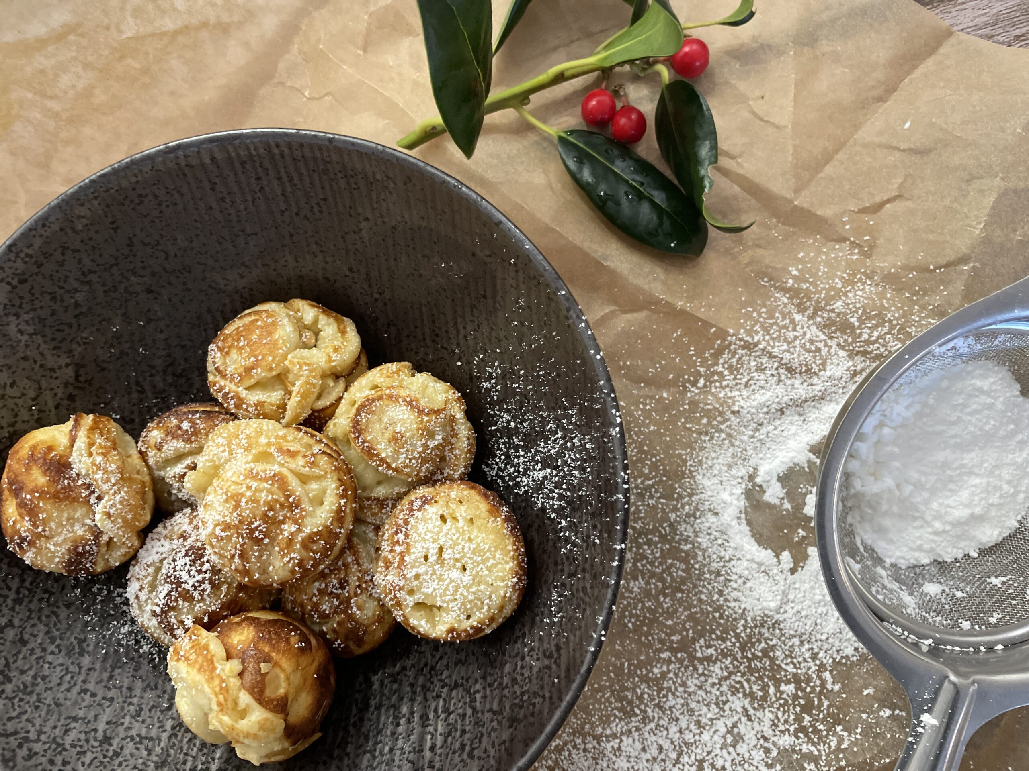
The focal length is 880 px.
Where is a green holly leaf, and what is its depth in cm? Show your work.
Position in the image: (689, 144)
Opposite edges: (671, 82), (715, 227)
Size in pixels = sqrt((715 - 671)^2 + (227 - 82)^2) = 152 px
True size: about 4.5 cm
Depth = focal length * true size / size in pixels = 880 * 4.5 / 152 = 26.1 cm
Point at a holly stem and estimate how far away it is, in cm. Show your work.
Position in the image: (507, 98)
Opposite edges: (396, 143), (594, 61)
Size in pixels = sqrt((594 - 396)^2 + (143 - 61)^2) = 214 px
True size: about 6.6 cm
Depth = focal length * true size / size in pixels = 880 * 6.6 / 214 = 27.1 cm
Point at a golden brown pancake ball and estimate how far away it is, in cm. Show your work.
Position in the image: (272, 501)
Opposite edges: (222, 427), (317, 568)
Size in pixels = sqrt((317 - 222)^2 + (568 - 427)^2) = 170 px
True size: about 4.2 cm
Depth = focal length * true size / size in pixels = 880 * 4.2 / 170 = 21.7 cm
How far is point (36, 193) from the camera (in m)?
0.27
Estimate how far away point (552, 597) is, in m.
0.22
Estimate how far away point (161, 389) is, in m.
0.25
